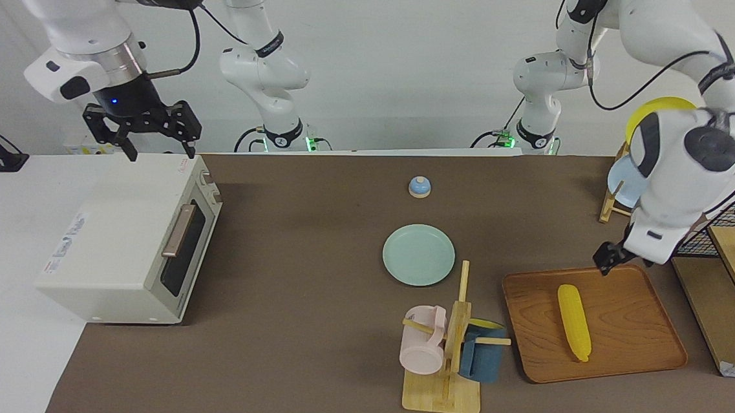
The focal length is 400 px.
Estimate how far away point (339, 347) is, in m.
0.89
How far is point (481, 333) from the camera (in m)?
0.68
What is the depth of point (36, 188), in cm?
114.5
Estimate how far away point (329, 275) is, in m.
0.99
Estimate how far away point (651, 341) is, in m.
0.90
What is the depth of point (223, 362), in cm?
86.4
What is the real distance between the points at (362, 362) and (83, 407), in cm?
56.6
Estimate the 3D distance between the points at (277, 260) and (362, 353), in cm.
33.4
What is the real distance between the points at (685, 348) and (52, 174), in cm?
174.9
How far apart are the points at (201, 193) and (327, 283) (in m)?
0.37
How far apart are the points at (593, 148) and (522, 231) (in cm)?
129.4
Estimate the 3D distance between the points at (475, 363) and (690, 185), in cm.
42.6
